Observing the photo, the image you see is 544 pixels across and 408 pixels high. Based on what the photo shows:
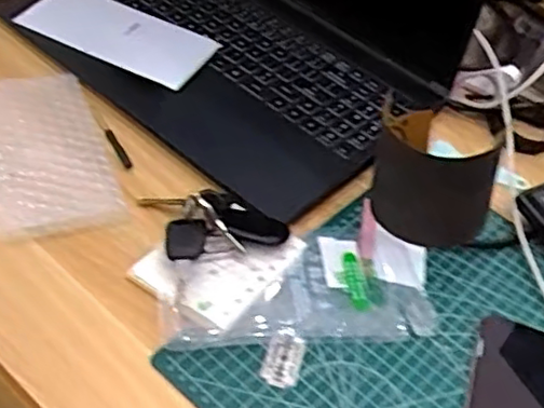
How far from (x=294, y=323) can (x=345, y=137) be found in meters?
0.186

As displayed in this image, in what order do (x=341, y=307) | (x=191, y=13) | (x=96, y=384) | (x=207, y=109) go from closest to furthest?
(x=96, y=384)
(x=341, y=307)
(x=207, y=109)
(x=191, y=13)

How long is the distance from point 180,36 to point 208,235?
226 mm

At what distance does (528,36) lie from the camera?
0.712m

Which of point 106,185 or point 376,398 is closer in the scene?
point 376,398

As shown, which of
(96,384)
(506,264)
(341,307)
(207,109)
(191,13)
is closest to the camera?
(96,384)

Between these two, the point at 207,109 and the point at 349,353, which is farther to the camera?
the point at 207,109

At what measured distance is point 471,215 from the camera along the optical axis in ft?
1.759

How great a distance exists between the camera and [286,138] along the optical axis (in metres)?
0.580

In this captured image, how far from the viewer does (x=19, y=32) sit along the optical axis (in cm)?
64.1

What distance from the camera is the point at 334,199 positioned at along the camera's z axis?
55.3cm

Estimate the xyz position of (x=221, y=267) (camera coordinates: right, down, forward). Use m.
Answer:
(-0.034, 0.043, 0.486)

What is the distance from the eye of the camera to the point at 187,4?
0.701 m

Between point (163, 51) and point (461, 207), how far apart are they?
28.2cm

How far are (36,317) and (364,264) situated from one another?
0.730 feet

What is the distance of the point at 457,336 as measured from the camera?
0.482 m

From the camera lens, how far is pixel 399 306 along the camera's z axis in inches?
19.58

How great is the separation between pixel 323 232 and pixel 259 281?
0.242 feet

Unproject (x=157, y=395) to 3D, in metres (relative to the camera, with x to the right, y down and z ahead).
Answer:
(-0.069, 0.115, 0.428)

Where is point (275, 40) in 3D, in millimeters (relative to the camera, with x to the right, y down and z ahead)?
(4, -150, 657)

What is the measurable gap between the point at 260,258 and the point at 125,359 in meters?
0.112

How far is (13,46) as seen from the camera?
640 mm
